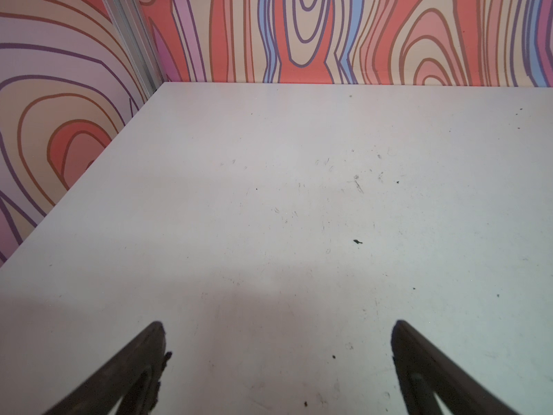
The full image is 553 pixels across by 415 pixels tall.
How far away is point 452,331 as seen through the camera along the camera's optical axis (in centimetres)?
15.5

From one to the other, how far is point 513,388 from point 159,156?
35.4cm

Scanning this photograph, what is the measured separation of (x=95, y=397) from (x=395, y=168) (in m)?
0.272

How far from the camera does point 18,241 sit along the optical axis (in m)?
0.249

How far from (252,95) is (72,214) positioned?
0.888 feet

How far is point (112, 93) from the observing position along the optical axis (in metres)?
0.350

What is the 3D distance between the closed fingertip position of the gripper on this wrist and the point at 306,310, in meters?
0.077

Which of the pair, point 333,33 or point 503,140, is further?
point 333,33

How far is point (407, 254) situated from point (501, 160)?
0.563ft

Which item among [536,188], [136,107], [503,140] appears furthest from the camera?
[136,107]

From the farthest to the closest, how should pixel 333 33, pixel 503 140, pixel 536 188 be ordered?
pixel 333 33, pixel 503 140, pixel 536 188

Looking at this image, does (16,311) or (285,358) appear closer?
(285,358)

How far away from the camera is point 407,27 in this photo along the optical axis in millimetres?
336

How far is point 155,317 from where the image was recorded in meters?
0.170

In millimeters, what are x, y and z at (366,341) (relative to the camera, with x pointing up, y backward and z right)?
(-83, -154, 59)

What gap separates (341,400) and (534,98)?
1.463 ft

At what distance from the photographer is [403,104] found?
1.066ft

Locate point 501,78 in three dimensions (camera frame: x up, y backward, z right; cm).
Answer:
(19.4, -36.8, 36.1)

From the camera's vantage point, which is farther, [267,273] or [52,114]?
[52,114]

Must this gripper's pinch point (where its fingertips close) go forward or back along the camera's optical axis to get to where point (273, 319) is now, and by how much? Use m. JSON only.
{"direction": "forward", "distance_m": 0.070}

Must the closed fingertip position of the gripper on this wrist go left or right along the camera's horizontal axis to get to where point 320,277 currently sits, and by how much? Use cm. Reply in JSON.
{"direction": "right", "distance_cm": 3.4}

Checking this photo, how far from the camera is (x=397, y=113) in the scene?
0.315 metres

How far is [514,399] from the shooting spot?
0.436 feet

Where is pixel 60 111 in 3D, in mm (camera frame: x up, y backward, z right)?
(108, -281, -262)

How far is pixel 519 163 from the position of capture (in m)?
0.246

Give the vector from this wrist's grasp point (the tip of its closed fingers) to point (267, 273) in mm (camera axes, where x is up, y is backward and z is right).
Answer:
(0, -90, -8)

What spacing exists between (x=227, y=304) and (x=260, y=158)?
156 millimetres
